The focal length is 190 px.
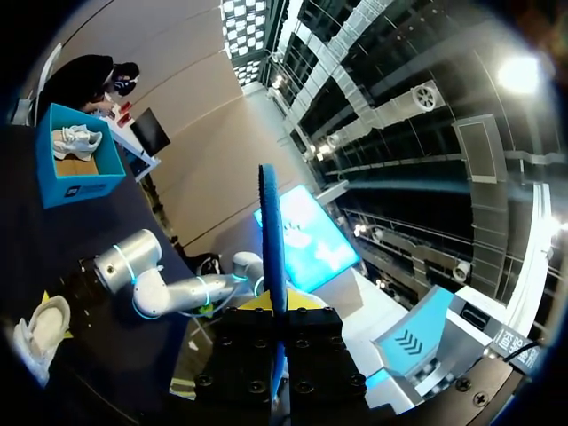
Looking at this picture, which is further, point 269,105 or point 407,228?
point 269,105

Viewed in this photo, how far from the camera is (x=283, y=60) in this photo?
4199mm

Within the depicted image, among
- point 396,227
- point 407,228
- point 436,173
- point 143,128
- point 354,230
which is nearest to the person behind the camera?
point 143,128

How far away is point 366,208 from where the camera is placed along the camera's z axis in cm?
613.8

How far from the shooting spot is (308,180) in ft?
23.998

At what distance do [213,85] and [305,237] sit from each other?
2240 millimetres

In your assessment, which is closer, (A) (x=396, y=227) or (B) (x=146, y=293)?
(B) (x=146, y=293)

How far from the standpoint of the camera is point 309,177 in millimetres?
7267

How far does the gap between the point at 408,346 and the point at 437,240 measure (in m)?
3.900

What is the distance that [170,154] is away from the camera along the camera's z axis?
2151 millimetres

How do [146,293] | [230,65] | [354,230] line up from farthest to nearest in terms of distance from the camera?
[354,230] → [230,65] → [146,293]

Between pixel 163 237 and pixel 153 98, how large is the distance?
2.005 meters

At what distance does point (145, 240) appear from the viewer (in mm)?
376

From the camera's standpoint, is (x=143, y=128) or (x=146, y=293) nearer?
(x=146, y=293)

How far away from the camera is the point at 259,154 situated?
228.8 cm

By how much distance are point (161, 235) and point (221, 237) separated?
4.524 ft

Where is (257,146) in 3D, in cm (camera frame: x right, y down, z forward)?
(-31.4, -90.8, 228.6)

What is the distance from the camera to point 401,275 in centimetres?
569.1

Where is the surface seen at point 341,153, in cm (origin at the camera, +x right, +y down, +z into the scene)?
(200.0, -215.2, 589.9)

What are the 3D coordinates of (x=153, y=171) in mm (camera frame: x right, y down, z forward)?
(-1791, -639, 2125)

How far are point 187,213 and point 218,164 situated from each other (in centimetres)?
74.1

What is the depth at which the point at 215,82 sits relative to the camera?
1886mm

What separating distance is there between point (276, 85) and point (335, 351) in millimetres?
7184
